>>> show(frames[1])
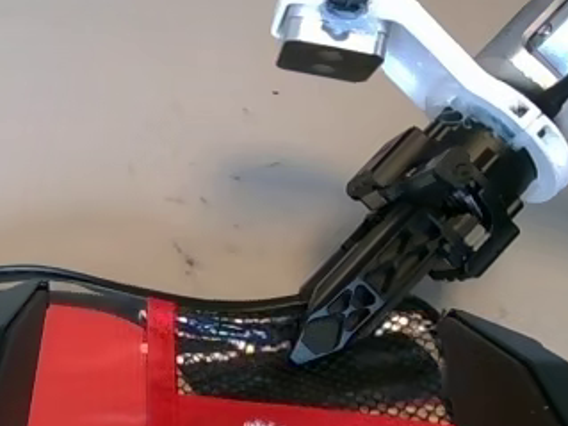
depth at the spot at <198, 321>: 12 inches
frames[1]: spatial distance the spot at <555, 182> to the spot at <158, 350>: 7 inches
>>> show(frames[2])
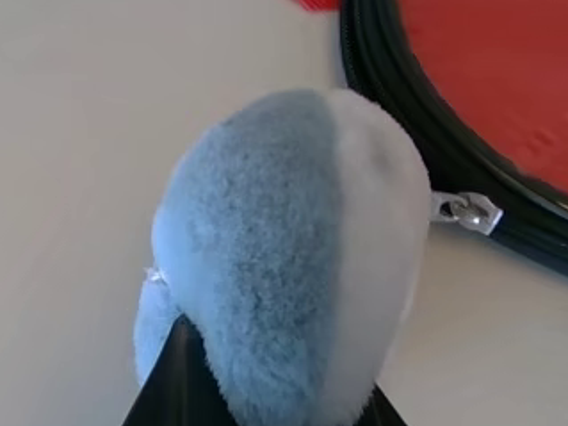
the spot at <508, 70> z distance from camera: 8 inches
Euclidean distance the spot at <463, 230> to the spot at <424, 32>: 2 inches
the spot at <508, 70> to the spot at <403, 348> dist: 3 inches
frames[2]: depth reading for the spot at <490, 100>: 8 inches
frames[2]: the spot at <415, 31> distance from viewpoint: 8 inches
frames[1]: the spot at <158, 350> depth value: 11 inches
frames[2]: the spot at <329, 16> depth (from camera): 8 inches
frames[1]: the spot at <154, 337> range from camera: 12 inches
